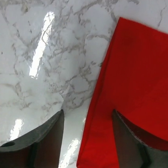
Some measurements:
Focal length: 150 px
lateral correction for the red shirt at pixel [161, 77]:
Right
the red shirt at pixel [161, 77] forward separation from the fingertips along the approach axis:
0.6 in
